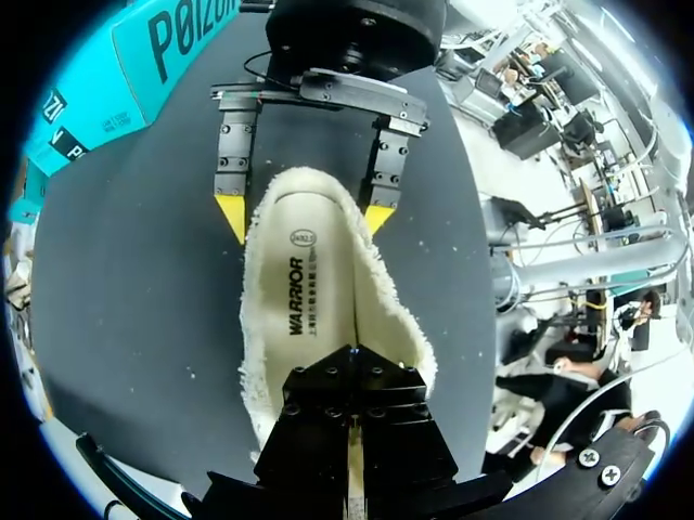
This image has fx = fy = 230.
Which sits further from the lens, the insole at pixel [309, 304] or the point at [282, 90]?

The insole at pixel [309, 304].

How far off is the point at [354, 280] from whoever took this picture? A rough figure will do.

Roughly 15 cm.

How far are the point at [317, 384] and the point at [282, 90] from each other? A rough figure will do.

Roughly 15 cm.

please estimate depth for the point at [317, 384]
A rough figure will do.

Roughly 7 cm.

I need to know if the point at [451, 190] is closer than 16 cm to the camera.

Nope.

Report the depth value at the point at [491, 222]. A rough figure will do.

Roughly 88 cm.

